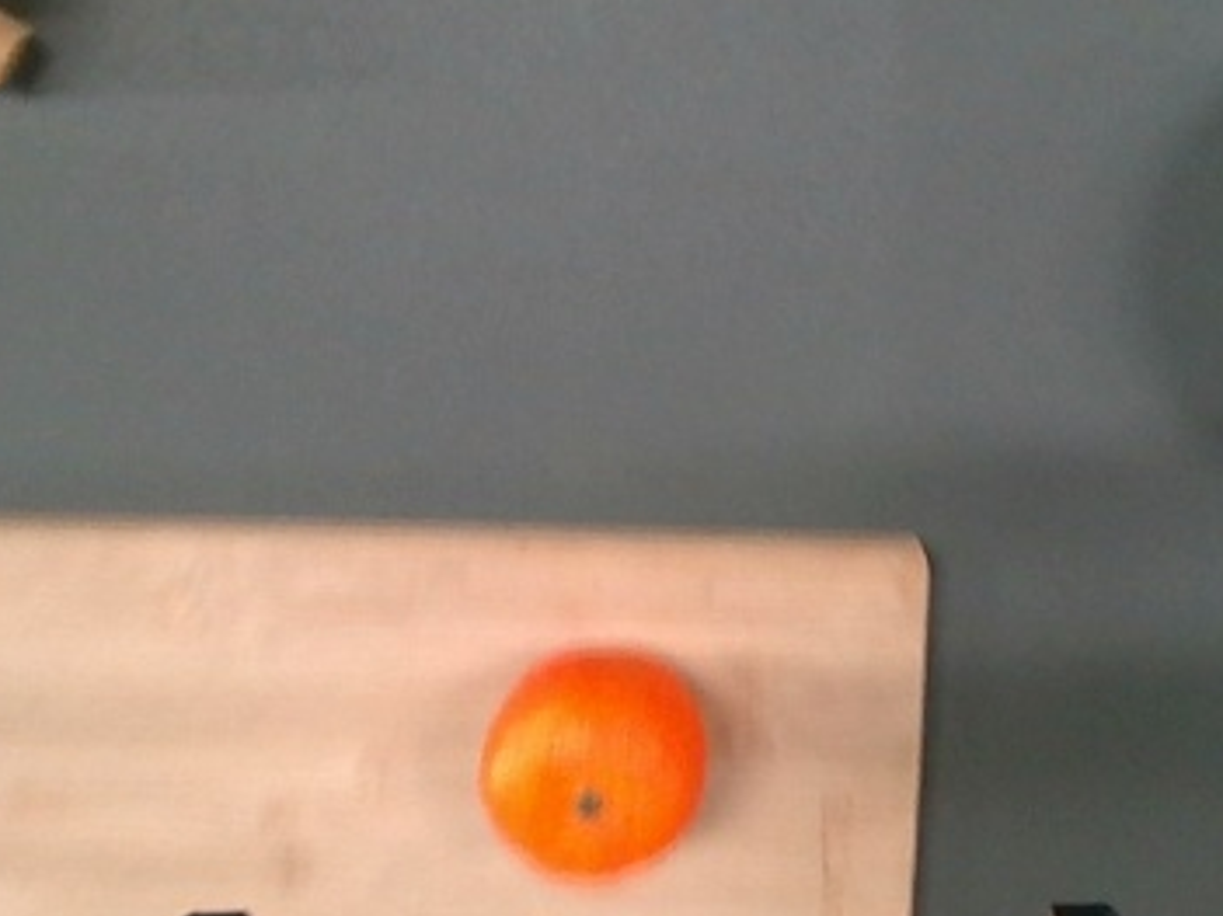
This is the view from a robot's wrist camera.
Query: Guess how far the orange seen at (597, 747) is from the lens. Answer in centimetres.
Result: ~39.2 centimetres
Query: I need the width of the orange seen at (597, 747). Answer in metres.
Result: ~0.066 metres
